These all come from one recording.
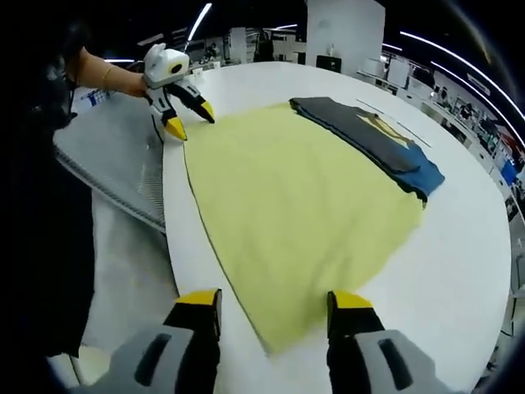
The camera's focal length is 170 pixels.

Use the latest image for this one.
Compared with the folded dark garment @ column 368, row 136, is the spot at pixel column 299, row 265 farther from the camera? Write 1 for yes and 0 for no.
0
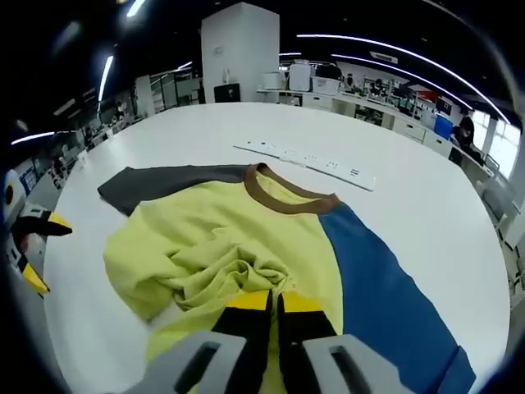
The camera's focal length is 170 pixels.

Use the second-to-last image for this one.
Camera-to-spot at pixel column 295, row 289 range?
11.9 cm.
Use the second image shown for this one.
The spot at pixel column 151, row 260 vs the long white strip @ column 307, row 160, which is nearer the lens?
The spot at pixel column 151, row 260.
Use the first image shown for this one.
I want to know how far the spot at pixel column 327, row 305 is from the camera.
11.0 cm.
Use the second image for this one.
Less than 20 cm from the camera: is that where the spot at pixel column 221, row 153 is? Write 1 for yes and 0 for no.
0
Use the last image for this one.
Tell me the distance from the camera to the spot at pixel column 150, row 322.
10.1 cm.
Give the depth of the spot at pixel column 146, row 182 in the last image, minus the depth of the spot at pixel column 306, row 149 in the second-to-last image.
3.7 cm.
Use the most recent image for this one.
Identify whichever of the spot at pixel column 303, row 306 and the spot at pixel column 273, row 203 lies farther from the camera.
The spot at pixel column 273, row 203.
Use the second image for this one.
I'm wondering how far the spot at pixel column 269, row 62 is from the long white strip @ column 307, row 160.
294.2 cm.
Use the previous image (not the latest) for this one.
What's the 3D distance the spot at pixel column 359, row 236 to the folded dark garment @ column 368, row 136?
22.0 cm.
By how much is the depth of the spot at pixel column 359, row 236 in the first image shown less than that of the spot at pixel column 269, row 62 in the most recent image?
191.8 cm.
